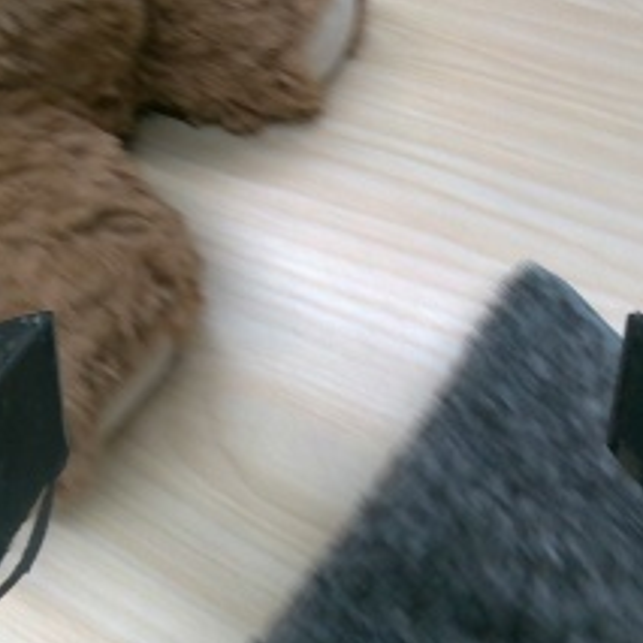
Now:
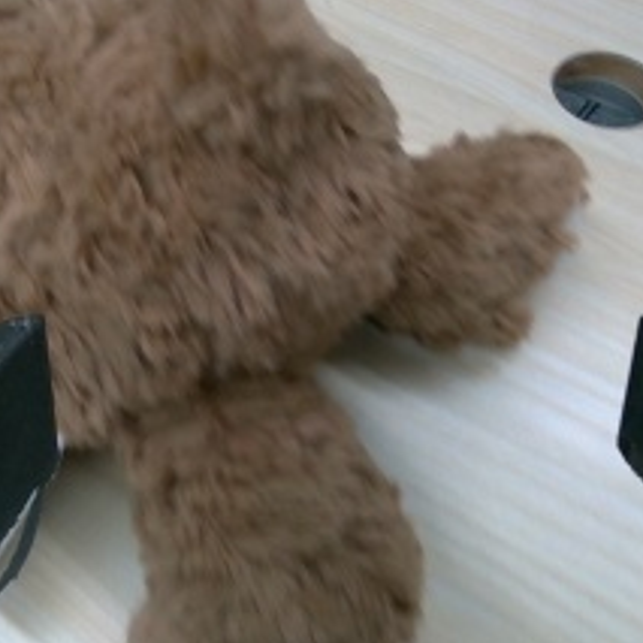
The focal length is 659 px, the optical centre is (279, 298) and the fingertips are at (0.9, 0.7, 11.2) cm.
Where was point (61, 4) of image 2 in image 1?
out of view
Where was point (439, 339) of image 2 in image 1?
[234, 112]
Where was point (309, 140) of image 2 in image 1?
out of view
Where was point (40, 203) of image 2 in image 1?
out of view
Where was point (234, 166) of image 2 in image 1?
out of view
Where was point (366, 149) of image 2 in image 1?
out of view
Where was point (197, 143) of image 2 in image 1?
out of view
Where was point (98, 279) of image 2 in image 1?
out of view
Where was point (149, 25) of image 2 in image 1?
out of view
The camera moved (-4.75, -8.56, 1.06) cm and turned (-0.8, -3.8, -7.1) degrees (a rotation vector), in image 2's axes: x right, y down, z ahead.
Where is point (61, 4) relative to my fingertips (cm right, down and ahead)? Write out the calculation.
In image 1: out of view, so can't triangulate
Estimated depth ~ 16.3 cm
Right of the camera = (x - centre x) * depth / focal length = (61 - 279) * 16.3 / 659 = -5.4 cm
Down from the camera = (y - centre y) * depth / focal length = (4 - 298) * 16.3 / 659 = -7.3 cm
Offset = (right, down, depth) - fingertips = (-5.4, -7.3, 16.3) - (0.9, 0.7, 11.2) = (-6.3, -8.0, 5.1) cm
If I closed now, would that point be between the fingertips? no
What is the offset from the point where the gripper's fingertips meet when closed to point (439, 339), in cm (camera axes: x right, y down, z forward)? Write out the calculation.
In image 1: (234, 112)
Lens distortion: small
Without the rotation = (234, 112) rotated by (0.8, 3.8, 7.1) degrees = (302, 101)
Disparity in y = 101 - 339 = -238 px
Pixels from centre = 101 - 298 = -197 px
Depth = (focal length * move down - pixels from centre * move ahead) / disparity = (659 * (-8.56) - (-197) * 1.06) / (-238) = (-5641.04 - (-208.82)) / (-238) = -5432.22 / (-238) = 22.8 cm
Right of the camera = (x - centre x) * depth / focal length = (439 - 279) * 22.8 / 659 = 5.5 cm
Down from the camera = (y - centre y) * depth / focal length = (339 - 298) * 22.8 / 659 = 1.4 cm
Offset = (right, down, depth) - fingertips = (5.5, 1.4, 22.8) - (0.9, 0.7, 11.2) = (4.6, 0.7, 11.6) cm
If I closed now, would that point be between the fingertips? no
